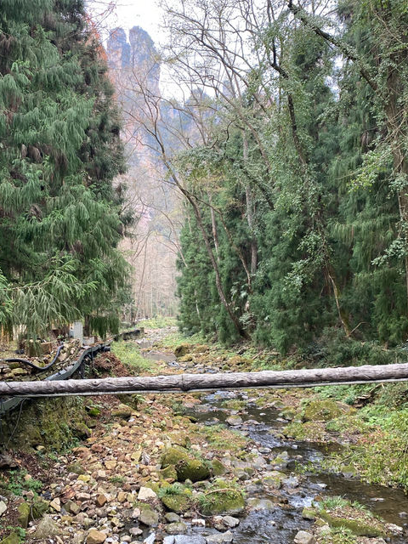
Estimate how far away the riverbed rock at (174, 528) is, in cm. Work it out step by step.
Opposite edges: (165, 529), (187, 527)
True span ~ 25.7 cm
Span in pixels = sqrt((187 - 165)**2 + (529 - 527)**2) = 22 px
Focal length ~ 380 px
Distance from the camera = focal length * true span / span in pixels = 380 * 25.7 / 22 = 443.9 cm
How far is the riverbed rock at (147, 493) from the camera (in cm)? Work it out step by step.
Opposite edges: (137, 495), (157, 495)
True span ~ 25.5 cm
Span in pixels = 157 - 137 = 20 px
Distance from the camera = focal length * true span / span in pixels = 380 * 25.5 / 20 = 484.5 cm
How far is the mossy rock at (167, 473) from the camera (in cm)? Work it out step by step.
Opposite edges: (159, 473), (176, 473)
True span ~ 24.5 cm
Span in pixels = 176 - 159 = 17 px
Distance from the camera = focal length * true span / span in pixels = 380 * 24.5 / 17 = 547.6 cm
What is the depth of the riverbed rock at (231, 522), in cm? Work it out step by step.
Opposite edges: (222, 521), (239, 521)
True span ~ 19.9 cm
Span in pixels = 239 - 222 = 17 px
Distance from the camera = focal length * true span / span in pixels = 380 * 19.9 / 17 = 444.8 cm
